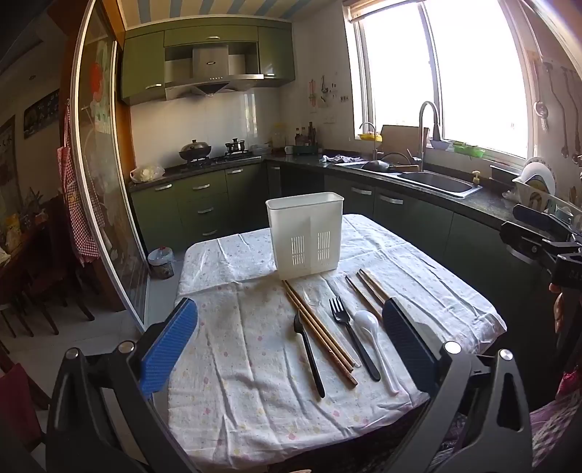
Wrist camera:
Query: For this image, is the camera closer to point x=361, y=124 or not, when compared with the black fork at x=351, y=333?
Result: no
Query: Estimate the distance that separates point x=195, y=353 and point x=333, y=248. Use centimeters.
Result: I get 32.9 cm.
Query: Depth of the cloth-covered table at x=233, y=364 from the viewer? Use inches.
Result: I'd say 11.0 in.
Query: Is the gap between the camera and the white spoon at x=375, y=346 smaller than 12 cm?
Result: no
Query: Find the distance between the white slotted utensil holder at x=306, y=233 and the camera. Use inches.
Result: Looks like 16.6 in.
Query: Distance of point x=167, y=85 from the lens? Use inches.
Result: Its depth is about 54.1 in.
